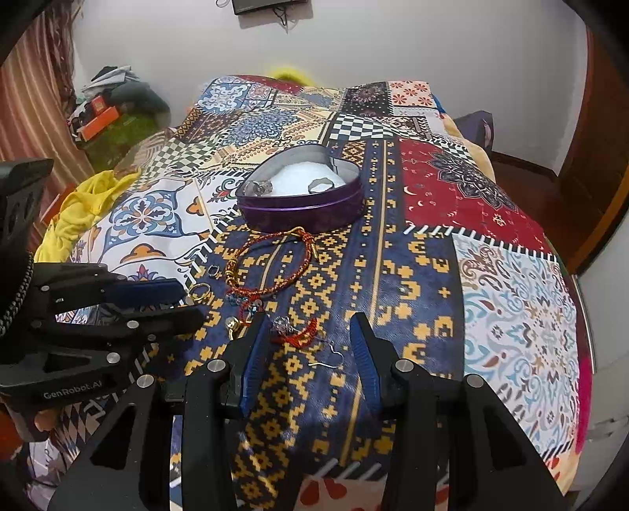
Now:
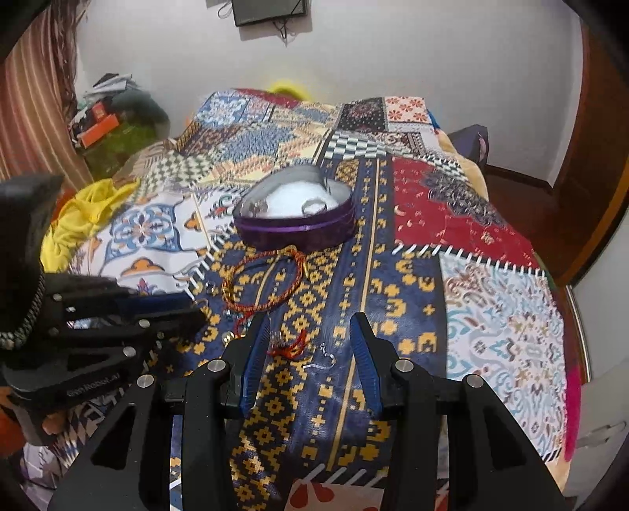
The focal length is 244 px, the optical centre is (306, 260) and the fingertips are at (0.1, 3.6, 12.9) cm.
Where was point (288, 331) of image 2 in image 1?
[296, 315]
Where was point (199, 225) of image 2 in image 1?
[201, 209]
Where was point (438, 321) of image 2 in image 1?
[455, 304]
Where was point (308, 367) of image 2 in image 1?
[318, 354]
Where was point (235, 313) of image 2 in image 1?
[239, 297]
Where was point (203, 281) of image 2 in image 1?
[206, 264]
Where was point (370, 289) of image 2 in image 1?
[382, 270]
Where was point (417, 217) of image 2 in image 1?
[428, 197]
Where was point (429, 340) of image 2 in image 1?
[445, 324]
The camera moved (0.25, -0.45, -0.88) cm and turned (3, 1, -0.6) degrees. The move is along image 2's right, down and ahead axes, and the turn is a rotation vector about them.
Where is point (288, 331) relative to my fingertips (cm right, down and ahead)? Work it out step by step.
Match in image 1: (296, 315)
Lens distortion: small
Without the rotation = (296, 315) rotated by (-3, -1, 0.6) degrees = (291, 329)
Shift in x = 291 - 288 = 3 px, too small to triangulate
Depth by eye ≈ 14.6 cm
Right of the camera ≈ -1.1 cm
Down from the camera ≈ 4.4 cm
From the fingertips = (right, down, depth) - fingertips = (-1.1, 4.4, 14.6) - (0.1, 3.6, 12.9) = (-1.2, 0.8, 1.7) cm
Would the fingertips close on that exact spot? maybe
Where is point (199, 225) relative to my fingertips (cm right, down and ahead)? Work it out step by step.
Match in image 1: (201, 209)
Lens distortion: small
Without the rotation = (201, 209) rotated by (-3, -1, 0.6) degrees = (197, 221)
Shift in y = 221 - 225 = -4 px, too small to triangulate
Depth by eye ≈ 25.1 cm
Right of the camera ≈ -12.0 cm
Down from the camera ≈ -3.9 cm
From the fingertips = (right, down, depth) - fingertips = (-12.0, -3.9, 25.1) - (0.1, 3.6, 12.9) = (-12.1, -7.5, 12.2) cm
Would the fingertips close on that exact spot? no
